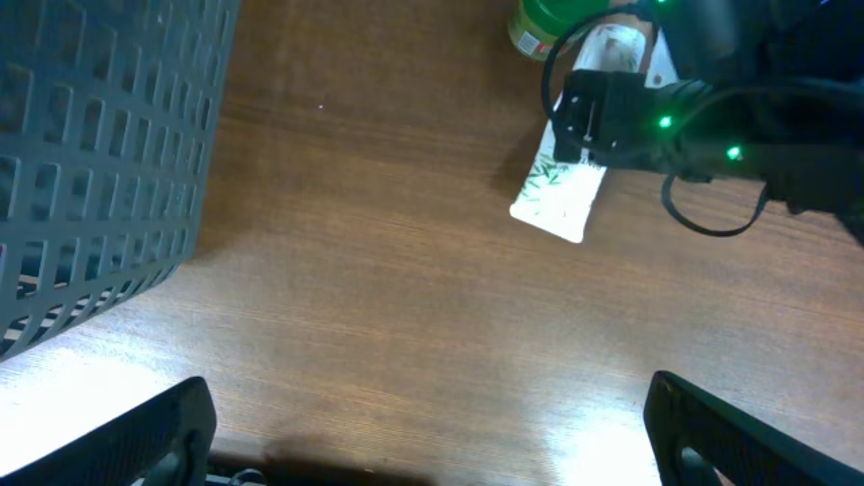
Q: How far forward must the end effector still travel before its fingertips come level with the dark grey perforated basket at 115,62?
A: Something like 7 inches.
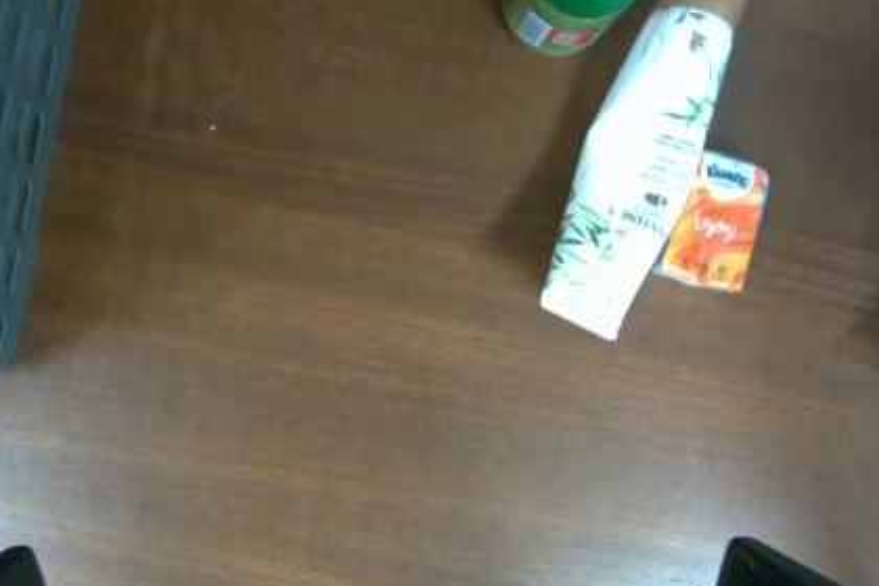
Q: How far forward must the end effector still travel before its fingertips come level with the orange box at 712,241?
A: Something like 12 inches.
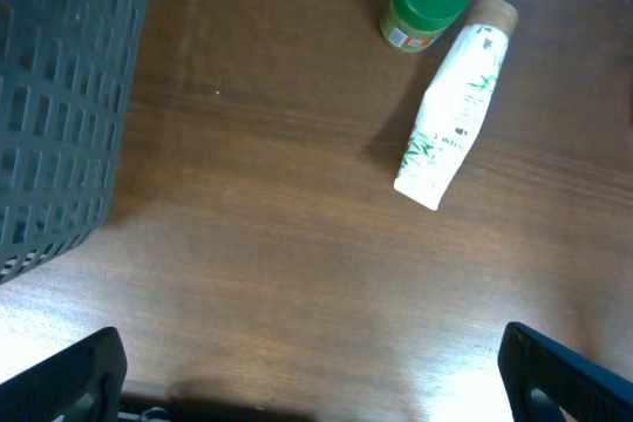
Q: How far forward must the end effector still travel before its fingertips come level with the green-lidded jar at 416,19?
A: Something like 12 inches.
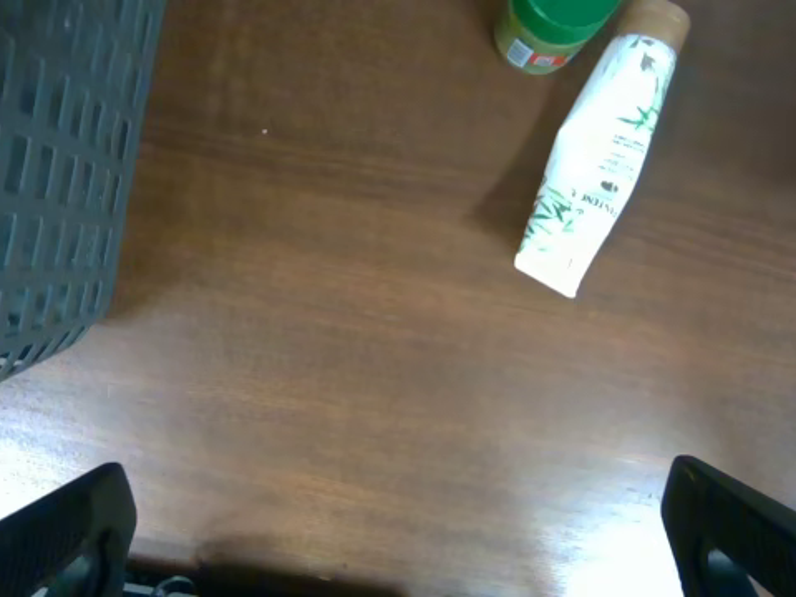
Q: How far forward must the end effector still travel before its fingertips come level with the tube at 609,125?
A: Something like 13 inches.
